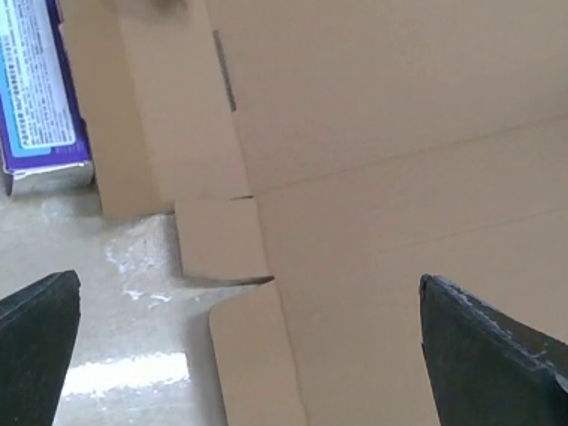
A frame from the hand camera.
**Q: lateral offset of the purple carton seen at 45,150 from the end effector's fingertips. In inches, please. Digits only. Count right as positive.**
-4.9

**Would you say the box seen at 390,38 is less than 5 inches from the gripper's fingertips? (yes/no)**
No

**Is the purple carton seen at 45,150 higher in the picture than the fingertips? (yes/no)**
Yes

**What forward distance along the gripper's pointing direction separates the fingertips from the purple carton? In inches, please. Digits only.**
6.2

